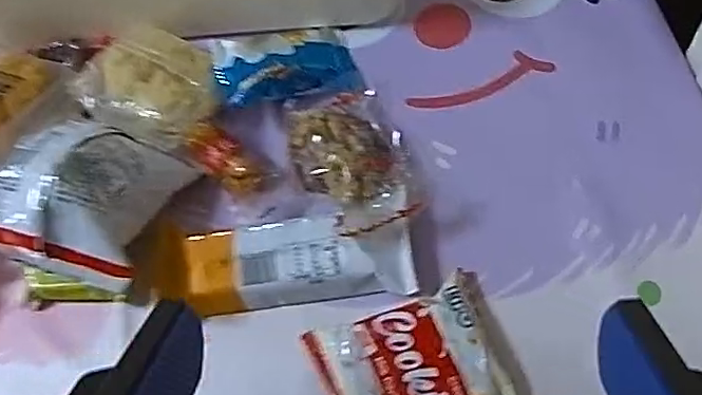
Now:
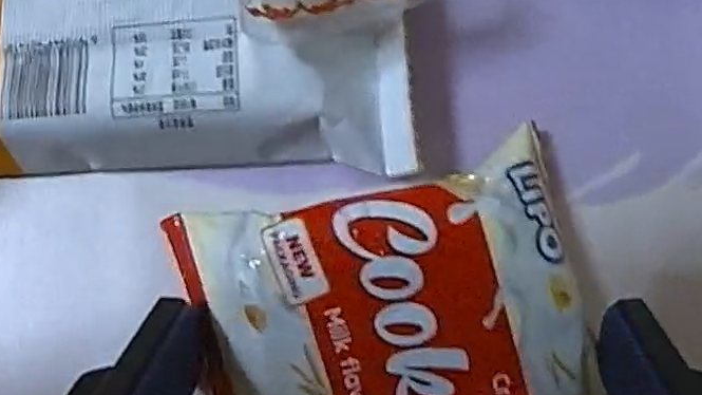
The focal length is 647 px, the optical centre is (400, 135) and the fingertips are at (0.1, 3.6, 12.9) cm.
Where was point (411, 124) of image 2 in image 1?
[413, 272]
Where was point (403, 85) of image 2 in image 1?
[409, 256]
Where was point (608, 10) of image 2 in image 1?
[515, 200]
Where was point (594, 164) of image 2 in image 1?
[508, 278]
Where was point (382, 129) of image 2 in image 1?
[402, 275]
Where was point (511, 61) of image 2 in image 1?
[466, 234]
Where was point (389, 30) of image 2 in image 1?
[402, 232]
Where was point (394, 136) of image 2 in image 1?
[407, 278]
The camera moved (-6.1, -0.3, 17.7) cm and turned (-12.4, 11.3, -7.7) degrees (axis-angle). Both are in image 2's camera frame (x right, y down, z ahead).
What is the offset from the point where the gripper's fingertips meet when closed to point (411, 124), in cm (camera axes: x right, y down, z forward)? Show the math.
In image 1: (413, 272)
Lens distortion: small
Without the rotation = (413, 272) rotated by (12.4, -11.3, 7.7) degrees = (276, 123)
Parallax in x = 276 − 411 = -135 px
Pixels from centre = 276 − 400 = -124 px
Depth = (focal length × move right − pixels from centre × move ahead) / parallax = (647 × (-6.1) − (-124) × 17.7) / (-135) = (-3946.7 − (-2194.8)) / (-135) = -1751.9 / (-135) = 13.0 cm
Right of the camera = (x − centre x) × depth / focal length = (411 − 400) × 13.0 / 647 = 0.2 cm
Down from the camera = (y − centre y) × depth / focal length = (124 − 135) × 13.0 / 647 = -0.2 cm
Offset = (right, down, depth) − fingertips = (0.2, -0.2, 13.0) − (0.1, 3.6, 12.9) = (0.1, -3.8, 0.1) cm
If I closed now, would that point be between the fingertips? no
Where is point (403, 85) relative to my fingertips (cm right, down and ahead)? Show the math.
In image 1: (409, 256)
Lens distortion: small
Without the rotation = (409, 256) rotated by (12.4, -11.3, 7.7) degrees = (274, 107)
Parallax in x = 274 − 403 = -129 px
Pixels from centre = 274 − 400 = -126 px
Depth = (focal length × move right − pixels from centre × move ahead) / parallax = (647 × (-6.1) − (-126) × 17.7) / (-129) = (-3946.7 − (-2230.2)) / (-129) = -1716.5 / (-129) = 13.3 cm
Right of the camera = (x − centre x) × depth / focal length = (403 − 400) × 13.3 / 647 = 0.1 cm
Down from the camera = (y − centre y) × depth / focal length = (85 − 135) × 13.3 / 647 = -1.0 cm
Offset = (right, down, depth) − fingertips = (0.1, -1.0, 13.3) − (0.1, 3.6, 12.9) = (0.0, -4.6, 0.4) cm
If I closed now, would that point be between the fingertips? no
